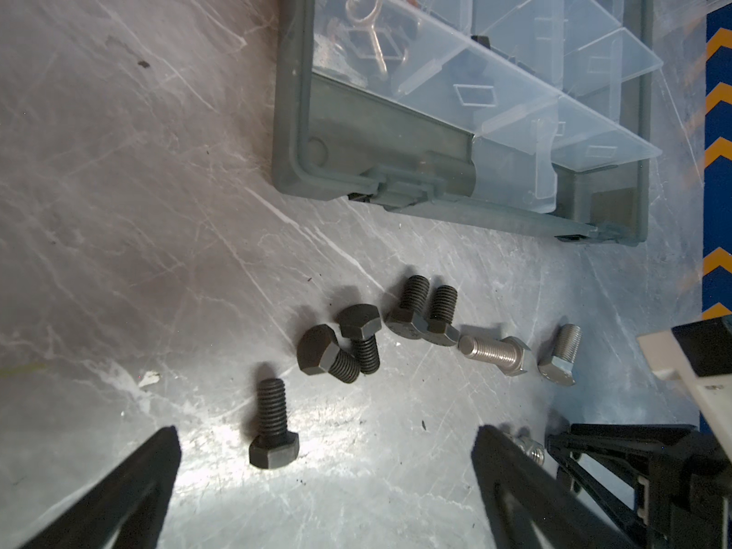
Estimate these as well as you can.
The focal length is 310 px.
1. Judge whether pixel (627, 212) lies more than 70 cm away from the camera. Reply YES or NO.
NO
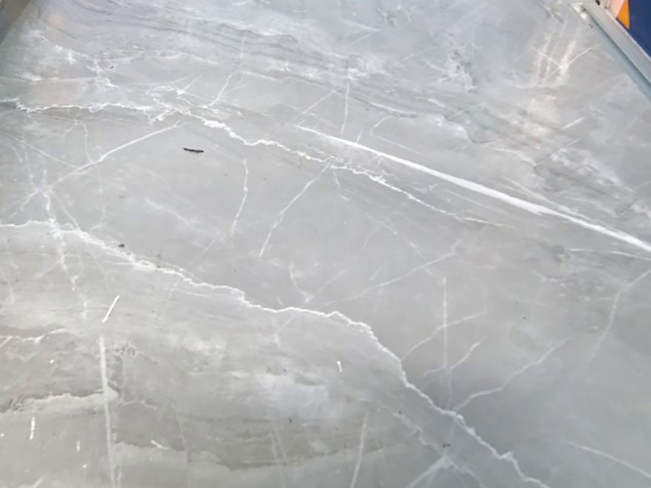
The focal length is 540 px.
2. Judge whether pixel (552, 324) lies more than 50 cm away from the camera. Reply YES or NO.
NO
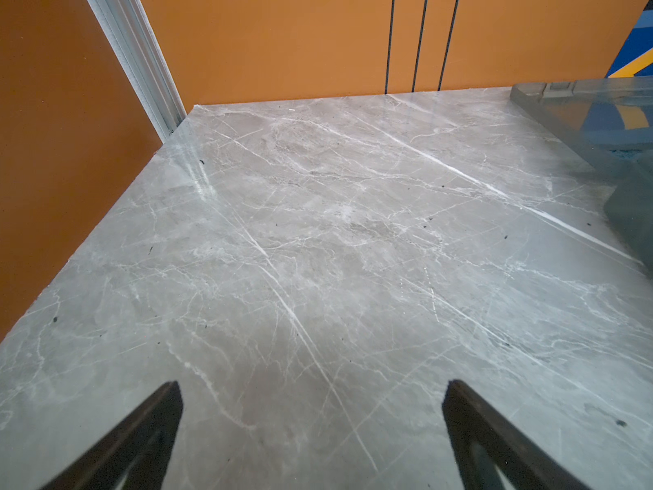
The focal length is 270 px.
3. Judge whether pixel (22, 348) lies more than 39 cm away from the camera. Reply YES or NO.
NO
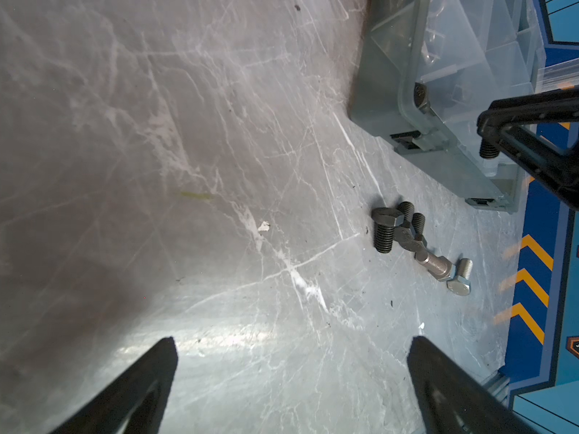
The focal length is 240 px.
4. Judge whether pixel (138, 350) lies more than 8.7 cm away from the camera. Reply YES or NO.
YES
